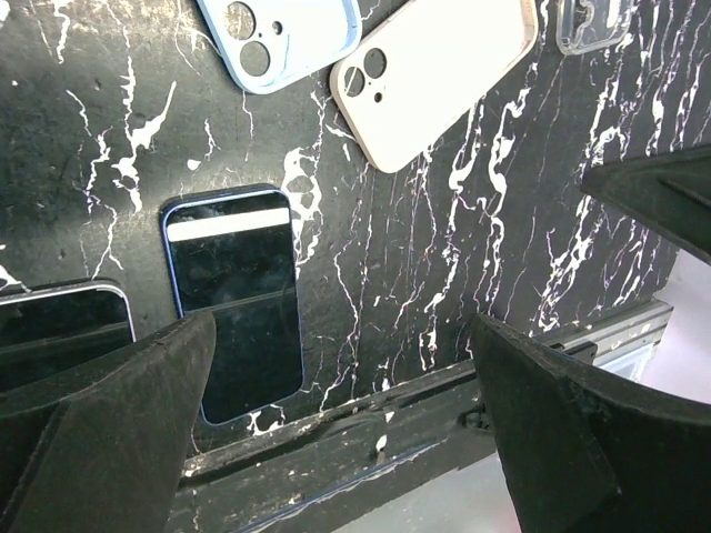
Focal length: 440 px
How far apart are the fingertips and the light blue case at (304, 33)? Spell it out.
sixteen centimetres
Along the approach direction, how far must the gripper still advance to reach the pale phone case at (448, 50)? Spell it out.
twenty centimetres
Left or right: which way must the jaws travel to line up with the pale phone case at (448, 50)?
right
